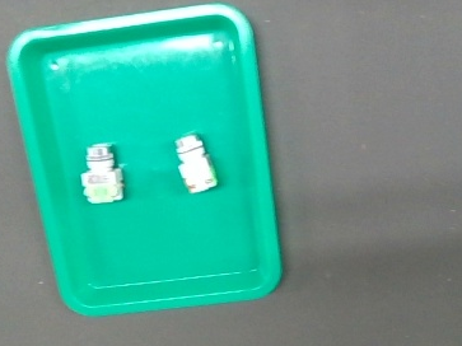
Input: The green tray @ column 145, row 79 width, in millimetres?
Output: ~264 millimetres
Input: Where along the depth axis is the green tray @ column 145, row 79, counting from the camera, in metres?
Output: ~0.552 metres
